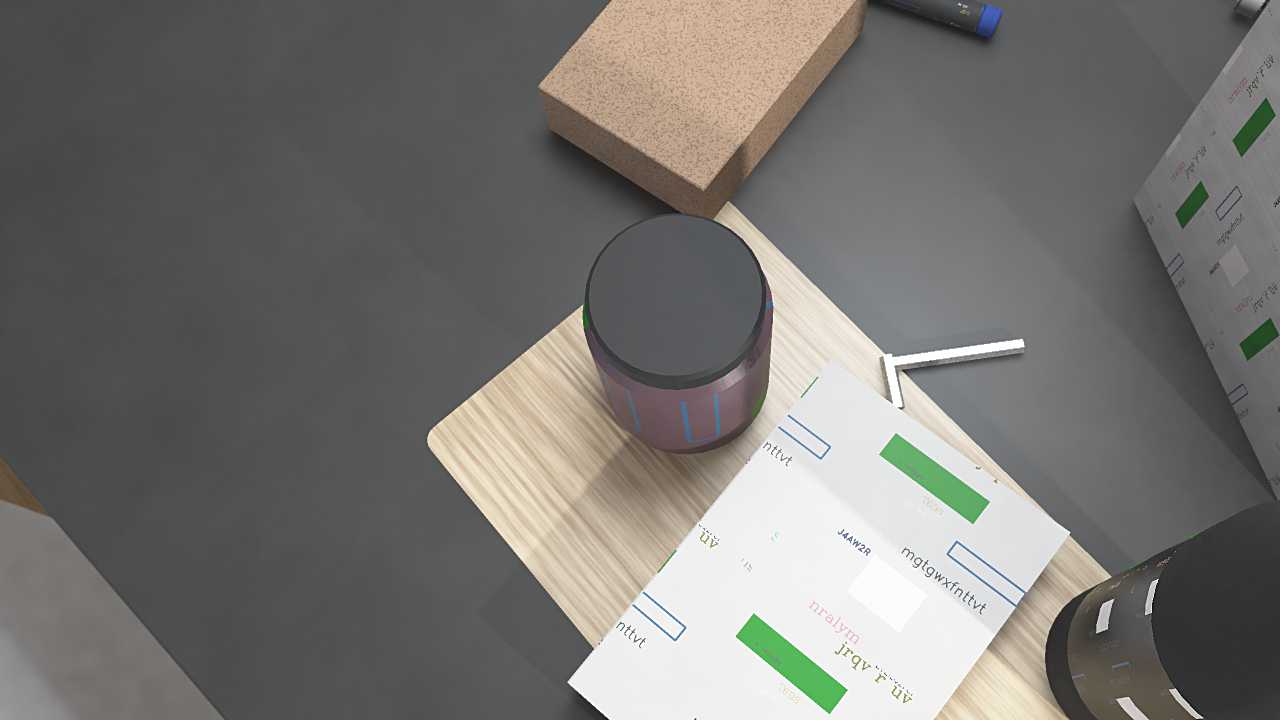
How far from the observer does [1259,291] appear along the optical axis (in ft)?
1.703

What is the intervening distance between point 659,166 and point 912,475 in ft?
0.657

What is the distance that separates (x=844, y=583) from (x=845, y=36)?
30.1 centimetres

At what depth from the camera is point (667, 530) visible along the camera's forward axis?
57.5 cm

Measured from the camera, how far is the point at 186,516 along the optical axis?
59.9cm

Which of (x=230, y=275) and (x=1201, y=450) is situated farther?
(x=230, y=275)

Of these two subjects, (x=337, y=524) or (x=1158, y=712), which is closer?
(x=1158, y=712)

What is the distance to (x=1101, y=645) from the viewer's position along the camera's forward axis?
0.455m

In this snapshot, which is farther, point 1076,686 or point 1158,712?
point 1076,686

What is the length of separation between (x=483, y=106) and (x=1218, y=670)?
18.64 inches

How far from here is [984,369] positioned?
58.9cm

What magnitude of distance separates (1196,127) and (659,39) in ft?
0.873

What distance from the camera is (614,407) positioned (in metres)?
0.567

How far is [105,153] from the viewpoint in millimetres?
676

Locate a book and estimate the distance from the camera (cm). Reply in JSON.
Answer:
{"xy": [828, 577], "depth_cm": 52.8}

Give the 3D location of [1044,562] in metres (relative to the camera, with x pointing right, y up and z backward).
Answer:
(0.182, -0.091, -0.522)

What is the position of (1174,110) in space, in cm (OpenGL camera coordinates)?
(28.9, 13.5, -62.8)

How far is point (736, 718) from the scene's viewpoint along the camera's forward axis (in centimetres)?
51.1
